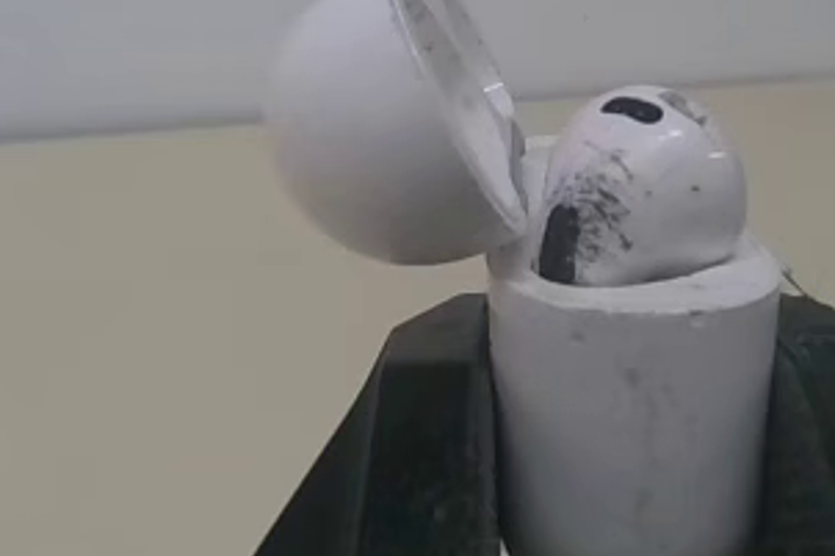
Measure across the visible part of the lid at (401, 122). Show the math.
Actual size ≈ 1.7 cm
Opposite edges: (283, 181), (496, 75)
Size in the image = √((496 − 283)² + (181 − 75)²) = 238 px
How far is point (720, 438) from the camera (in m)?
0.07
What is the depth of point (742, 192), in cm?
7.6
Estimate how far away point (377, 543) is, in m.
0.06
